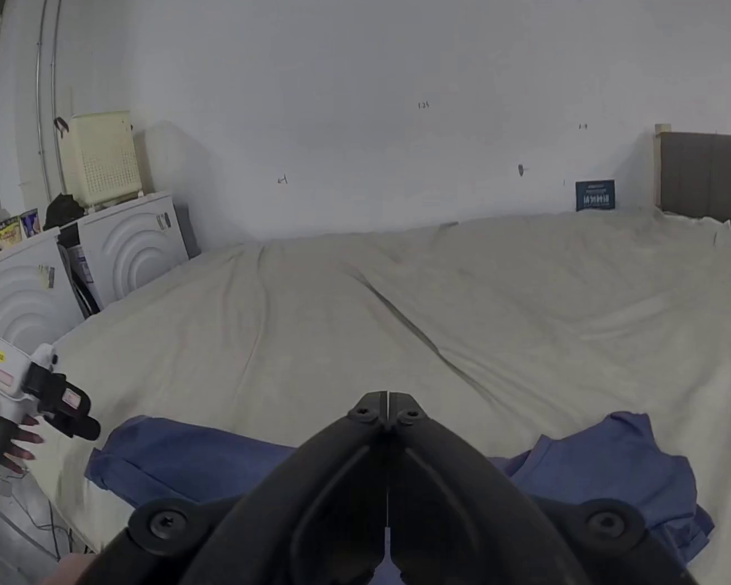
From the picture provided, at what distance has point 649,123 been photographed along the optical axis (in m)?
0.773

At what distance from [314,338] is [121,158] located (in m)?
1.531

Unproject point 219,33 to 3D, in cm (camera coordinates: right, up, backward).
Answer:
(-71.5, 117.0, -103.4)

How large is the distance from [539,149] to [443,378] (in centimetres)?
100.6

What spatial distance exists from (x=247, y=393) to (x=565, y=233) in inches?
34.50

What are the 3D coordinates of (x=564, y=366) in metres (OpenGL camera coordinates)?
(0.259, -0.105, -0.359)

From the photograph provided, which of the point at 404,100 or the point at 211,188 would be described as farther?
the point at 211,188

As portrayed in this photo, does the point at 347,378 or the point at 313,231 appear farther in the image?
the point at 313,231

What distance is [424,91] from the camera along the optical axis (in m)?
0.987

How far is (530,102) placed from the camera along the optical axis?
902 mm

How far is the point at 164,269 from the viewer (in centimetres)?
130.7

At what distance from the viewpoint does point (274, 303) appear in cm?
70.2

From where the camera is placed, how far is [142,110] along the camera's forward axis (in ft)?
4.321

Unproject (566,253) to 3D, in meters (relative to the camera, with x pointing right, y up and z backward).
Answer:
(0.486, 0.085, -0.660)

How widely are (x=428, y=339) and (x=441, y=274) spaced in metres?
0.249

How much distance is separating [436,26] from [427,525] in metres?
1.316

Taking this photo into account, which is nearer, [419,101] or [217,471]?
[217,471]

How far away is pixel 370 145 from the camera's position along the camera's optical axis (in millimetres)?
1128

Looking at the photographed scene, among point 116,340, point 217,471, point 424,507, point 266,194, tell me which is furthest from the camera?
point 266,194

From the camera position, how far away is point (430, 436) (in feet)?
0.275

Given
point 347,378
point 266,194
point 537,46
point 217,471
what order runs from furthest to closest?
point 266,194 → point 537,46 → point 347,378 → point 217,471

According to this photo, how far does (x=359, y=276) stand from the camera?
0.766 meters

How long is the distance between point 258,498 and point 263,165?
1425 mm
